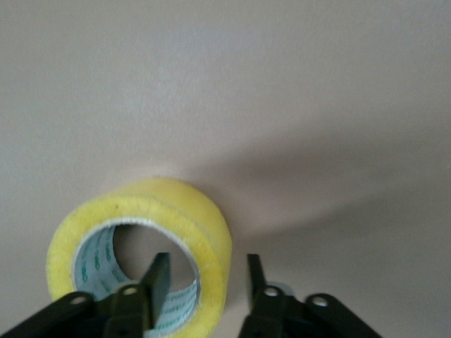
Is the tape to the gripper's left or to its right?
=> left
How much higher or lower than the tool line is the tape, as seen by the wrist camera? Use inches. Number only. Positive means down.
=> -1.6
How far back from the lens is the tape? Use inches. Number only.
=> 6.0
